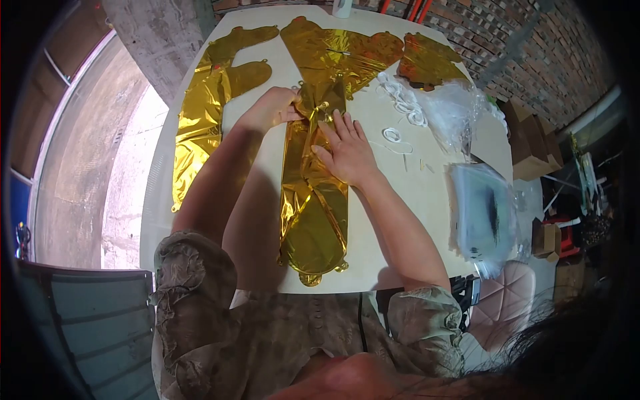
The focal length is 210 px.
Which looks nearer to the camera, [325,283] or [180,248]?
[180,248]

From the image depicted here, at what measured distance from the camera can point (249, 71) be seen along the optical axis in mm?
442

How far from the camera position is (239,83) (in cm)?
42.9

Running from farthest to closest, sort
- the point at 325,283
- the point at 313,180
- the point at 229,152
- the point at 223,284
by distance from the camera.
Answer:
the point at 313,180 → the point at 325,283 → the point at 229,152 → the point at 223,284

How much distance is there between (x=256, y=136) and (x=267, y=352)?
0.31 meters

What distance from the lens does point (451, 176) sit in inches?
15.76

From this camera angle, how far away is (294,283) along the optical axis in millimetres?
330

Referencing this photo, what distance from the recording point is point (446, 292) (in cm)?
25.4

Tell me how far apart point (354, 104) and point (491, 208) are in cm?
42.2

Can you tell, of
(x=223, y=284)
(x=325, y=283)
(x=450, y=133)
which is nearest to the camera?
(x=223, y=284)

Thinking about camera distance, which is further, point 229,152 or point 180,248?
point 229,152

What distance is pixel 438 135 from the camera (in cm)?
43.6

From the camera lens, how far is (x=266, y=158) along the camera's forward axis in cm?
38.5

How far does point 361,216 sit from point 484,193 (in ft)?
1.09

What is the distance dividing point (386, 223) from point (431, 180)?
0.17 m

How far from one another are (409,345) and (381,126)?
16.80 inches

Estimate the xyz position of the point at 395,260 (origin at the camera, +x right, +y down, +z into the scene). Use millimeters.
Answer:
(124, 116, 327)

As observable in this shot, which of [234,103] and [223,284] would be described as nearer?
[223,284]

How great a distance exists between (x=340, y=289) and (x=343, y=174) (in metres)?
0.20

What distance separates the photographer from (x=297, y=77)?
0.45m

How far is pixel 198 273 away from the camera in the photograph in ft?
0.61

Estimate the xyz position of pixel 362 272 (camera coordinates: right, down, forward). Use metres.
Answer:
(0.071, 0.144, 0.345)

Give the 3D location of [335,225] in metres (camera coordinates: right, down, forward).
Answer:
(0.022, 0.056, 0.355)
